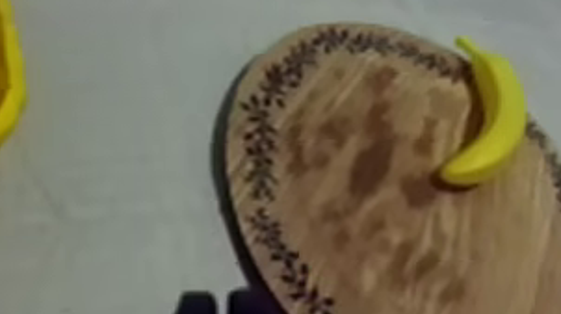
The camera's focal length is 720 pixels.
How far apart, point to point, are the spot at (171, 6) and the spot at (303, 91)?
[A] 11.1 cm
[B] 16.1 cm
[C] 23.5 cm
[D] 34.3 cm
[A]
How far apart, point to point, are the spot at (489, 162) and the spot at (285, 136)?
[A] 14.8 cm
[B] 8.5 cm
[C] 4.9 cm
[A]
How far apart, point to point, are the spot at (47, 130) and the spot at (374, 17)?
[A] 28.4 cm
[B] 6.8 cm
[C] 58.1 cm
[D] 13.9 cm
[A]
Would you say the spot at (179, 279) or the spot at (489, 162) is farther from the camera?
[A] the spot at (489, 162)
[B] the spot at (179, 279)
[A]
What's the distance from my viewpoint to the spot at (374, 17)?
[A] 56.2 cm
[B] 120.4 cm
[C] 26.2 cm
[A]
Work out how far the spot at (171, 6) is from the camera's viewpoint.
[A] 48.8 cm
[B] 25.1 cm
[A]
